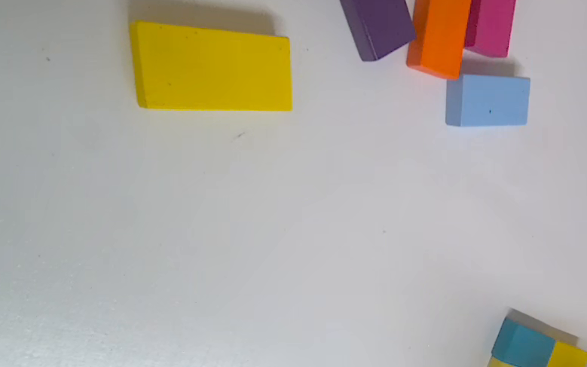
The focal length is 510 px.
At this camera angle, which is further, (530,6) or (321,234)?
(530,6)

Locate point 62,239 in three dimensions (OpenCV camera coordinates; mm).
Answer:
(-86, 23, 234)

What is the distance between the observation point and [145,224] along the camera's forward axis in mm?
245

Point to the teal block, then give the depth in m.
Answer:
[523,344], 0.348 m

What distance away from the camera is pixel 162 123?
242mm

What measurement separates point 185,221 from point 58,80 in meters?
0.067

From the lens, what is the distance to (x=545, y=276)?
36.7 cm

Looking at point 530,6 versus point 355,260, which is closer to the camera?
point 355,260

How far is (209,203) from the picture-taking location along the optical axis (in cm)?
25.3

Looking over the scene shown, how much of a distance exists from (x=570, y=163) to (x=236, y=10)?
0.263 metres

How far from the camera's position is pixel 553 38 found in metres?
0.330

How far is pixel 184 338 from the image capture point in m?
0.258

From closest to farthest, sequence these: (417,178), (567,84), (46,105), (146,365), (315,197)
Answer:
(46,105), (146,365), (315,197), (417,178), (567,84)

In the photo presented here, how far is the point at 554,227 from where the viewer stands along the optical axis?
1.185ft

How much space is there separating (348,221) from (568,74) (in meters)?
0.201

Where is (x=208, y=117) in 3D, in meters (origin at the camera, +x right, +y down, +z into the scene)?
(-0.033, -0.026, 0.248)

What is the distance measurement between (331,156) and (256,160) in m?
0.039

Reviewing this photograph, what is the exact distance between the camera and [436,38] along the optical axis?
10.79 inches
